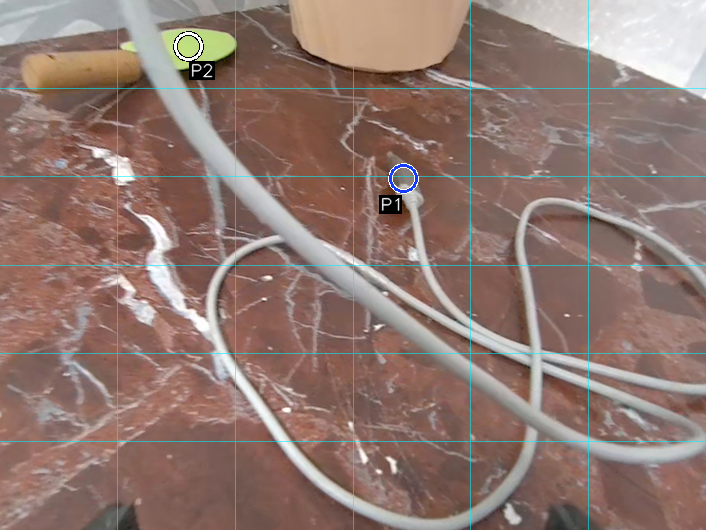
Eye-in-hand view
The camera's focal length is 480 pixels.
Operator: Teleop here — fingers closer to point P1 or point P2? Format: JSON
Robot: {"result": "point P1"}
